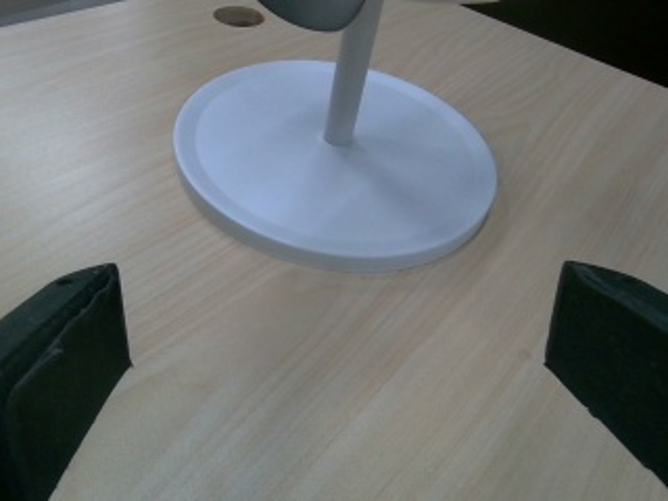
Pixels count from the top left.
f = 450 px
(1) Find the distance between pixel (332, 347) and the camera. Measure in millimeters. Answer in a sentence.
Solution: The range from the camera to pixel (332, 347) is 203 millimeters.
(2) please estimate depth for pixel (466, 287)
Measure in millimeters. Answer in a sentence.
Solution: Pixel (466, 287) lies at roughly 243 millimeters from the camera.
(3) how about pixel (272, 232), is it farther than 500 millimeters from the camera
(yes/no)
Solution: No
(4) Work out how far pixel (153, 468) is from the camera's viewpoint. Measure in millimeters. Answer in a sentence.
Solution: The z-distance from the camera to pixel (153, 468) is 155 millimeters.
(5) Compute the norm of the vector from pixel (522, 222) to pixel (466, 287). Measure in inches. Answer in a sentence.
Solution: The segment joining pixel (522, 222) and pixel (466, 287) has a length of 2.9 inches.
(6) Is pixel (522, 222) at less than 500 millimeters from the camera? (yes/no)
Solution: Yes
